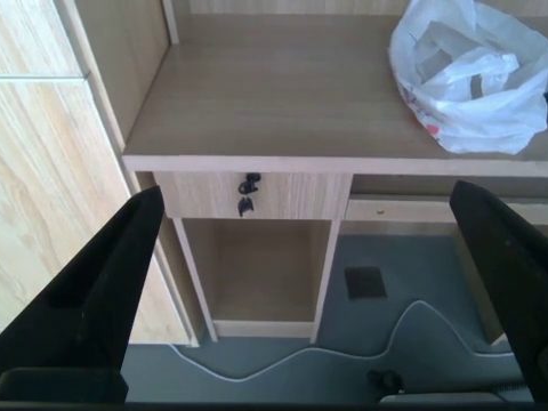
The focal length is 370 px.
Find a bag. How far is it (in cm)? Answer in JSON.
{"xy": [472, 61], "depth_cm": 44.8}
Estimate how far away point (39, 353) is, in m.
0.072
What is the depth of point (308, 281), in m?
1.033
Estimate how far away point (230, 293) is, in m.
1.006
